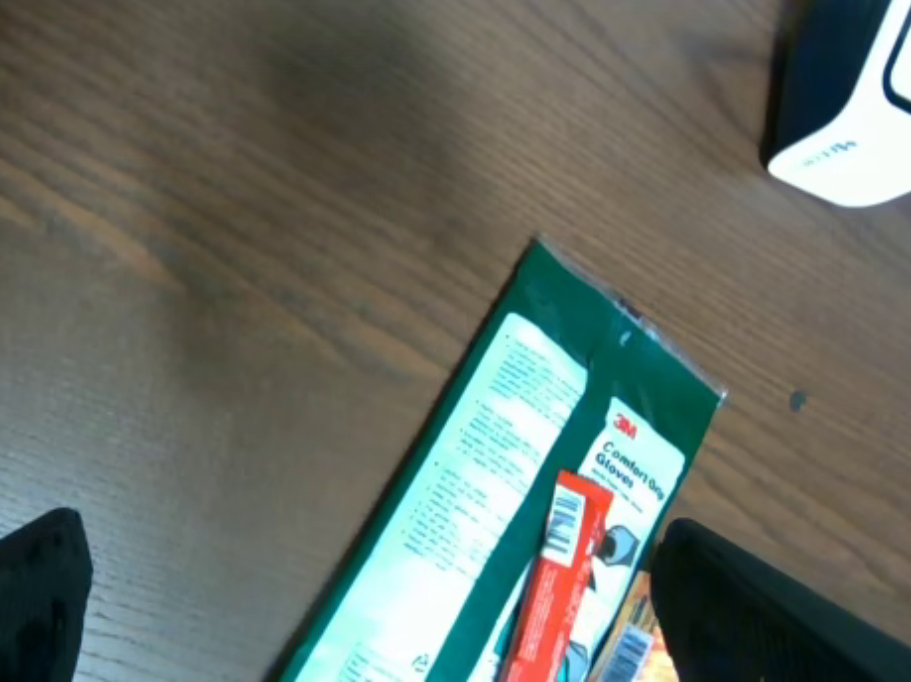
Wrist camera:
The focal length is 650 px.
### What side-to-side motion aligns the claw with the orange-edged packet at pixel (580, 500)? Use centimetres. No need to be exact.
Right: 10 cm.

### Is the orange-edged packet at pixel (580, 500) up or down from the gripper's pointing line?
Down.

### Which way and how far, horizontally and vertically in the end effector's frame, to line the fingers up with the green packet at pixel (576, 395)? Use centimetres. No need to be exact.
Right: 10 cm, down: 9 cm.

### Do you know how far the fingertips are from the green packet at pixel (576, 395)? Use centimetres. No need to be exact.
Approx. 24 cm.

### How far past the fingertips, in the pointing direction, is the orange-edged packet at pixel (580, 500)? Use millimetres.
Approx. 165 mm.

